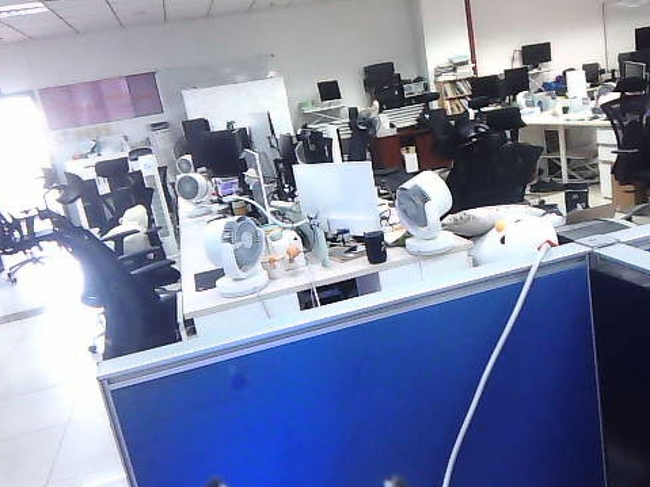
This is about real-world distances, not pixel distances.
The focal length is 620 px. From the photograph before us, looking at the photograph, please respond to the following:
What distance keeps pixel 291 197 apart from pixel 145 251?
860 mm

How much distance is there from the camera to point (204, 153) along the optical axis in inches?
151.55

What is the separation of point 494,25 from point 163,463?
19.829 ft

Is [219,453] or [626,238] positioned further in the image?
[626,238]

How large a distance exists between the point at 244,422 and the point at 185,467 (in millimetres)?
79

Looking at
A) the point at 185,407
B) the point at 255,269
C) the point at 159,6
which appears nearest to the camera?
the point at 185,407

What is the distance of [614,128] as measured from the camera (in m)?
4.53

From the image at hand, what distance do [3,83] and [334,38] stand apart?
10.170 ft

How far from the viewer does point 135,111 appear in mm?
5977

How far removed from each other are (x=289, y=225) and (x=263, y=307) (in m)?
0.54

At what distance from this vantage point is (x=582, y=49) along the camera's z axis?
19.468ft

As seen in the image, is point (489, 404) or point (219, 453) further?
point (489, 404)

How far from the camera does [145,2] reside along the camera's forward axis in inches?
228.77

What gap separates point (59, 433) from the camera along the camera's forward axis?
10.350 ft

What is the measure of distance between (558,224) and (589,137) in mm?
3258

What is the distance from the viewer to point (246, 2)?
6.02 m

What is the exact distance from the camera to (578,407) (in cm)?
82.3

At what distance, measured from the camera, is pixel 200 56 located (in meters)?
6.08

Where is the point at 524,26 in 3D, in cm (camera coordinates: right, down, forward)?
(194.5, -211.8, 593.6)

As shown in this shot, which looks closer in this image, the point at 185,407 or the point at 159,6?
the point at 185,407

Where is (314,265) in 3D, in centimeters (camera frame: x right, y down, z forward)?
(-4.4, 8.8, 250.7)

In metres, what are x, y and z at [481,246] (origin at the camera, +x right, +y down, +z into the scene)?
(0.602, 0.010, 2.347)

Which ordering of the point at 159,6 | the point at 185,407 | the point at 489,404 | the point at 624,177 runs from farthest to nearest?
1. the point at 159,6
2. the point at 624,177
3. the point at 489,404
4. the point at 185,407
